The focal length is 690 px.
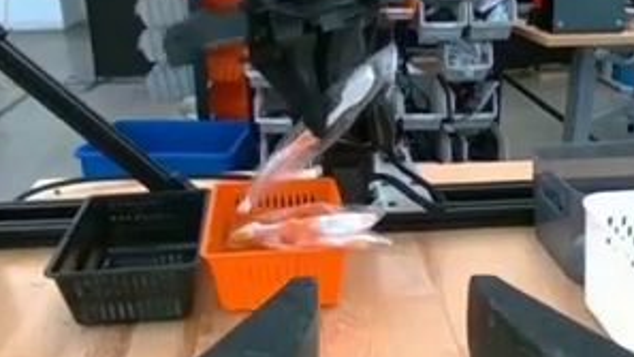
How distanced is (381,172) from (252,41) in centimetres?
26.5

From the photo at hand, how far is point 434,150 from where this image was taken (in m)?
2.329

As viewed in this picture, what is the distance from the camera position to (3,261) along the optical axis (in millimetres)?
630

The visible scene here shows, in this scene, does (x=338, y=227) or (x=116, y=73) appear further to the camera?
(x=116, y=73)

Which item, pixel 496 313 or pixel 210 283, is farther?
pixel 210 283

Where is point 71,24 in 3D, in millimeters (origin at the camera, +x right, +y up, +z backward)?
(-1847, 1157, -5202)

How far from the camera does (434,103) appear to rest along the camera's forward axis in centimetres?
228.5

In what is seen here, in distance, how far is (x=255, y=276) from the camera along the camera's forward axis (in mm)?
519

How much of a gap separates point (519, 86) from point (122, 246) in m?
3.556

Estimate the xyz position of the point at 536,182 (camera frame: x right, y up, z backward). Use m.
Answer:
(0.201, -0.004, -0.627)

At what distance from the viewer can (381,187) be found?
0.691m

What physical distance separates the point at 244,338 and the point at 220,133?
2296 mm

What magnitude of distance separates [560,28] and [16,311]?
196.5 centimetres

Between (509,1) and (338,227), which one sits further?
(509,1)

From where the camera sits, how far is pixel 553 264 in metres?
0.593

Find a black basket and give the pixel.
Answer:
[129, 259]

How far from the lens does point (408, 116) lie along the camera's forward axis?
225.3 centimetres

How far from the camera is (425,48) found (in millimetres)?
2234
